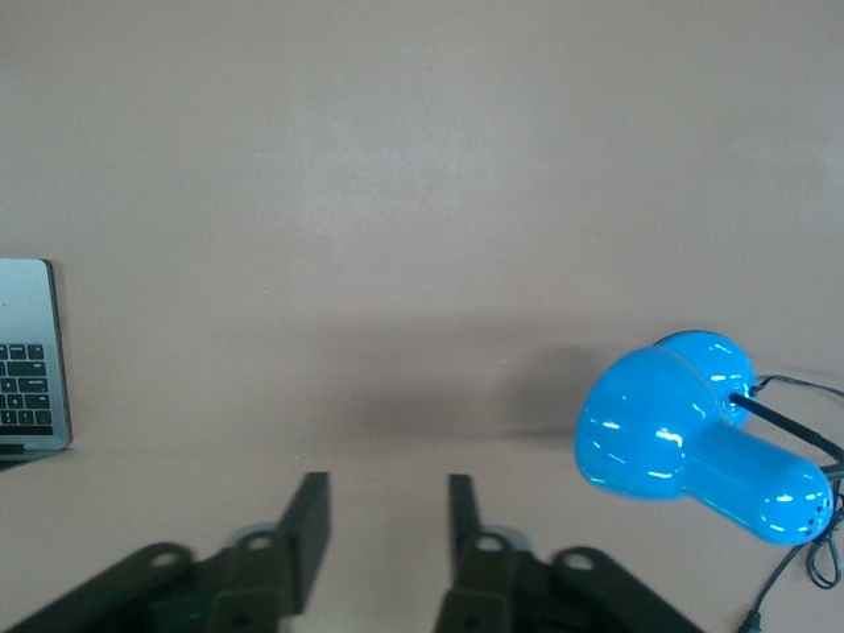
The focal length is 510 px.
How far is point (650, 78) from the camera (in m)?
0.515
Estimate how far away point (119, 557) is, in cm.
59.2
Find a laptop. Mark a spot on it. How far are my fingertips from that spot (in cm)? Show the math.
Where the fingertips would meet: pixel (391, 504), depth ≈ 16.4 cm
Laptop: pixel (33, 394), depth ≈ 55.2 cm
Forward = object depth - fingertip depth = 55.2 - 16.4 = 38.8 cm
Right of the fingertips ≈ -41.7 cm
Down from the fingertips ≈ 2.4 cm
Distance = √(forward² + right² + down²) = √(38.8² + (-41.7)² + 2.4²) = 57.0 cm
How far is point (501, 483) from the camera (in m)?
0.584
